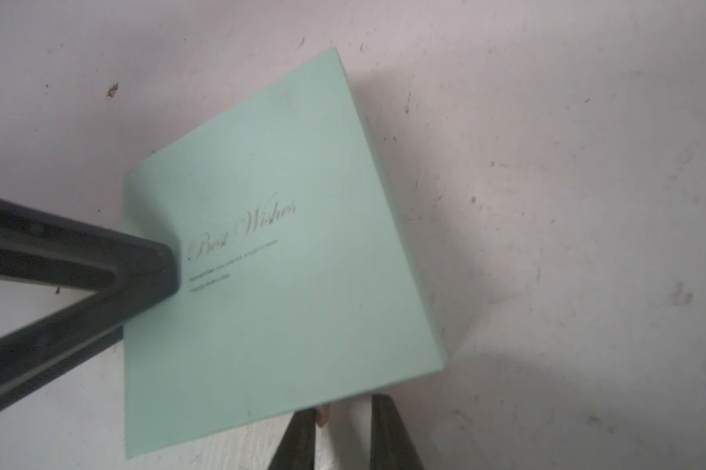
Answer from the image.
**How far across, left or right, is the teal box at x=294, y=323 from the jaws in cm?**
1.0cm left

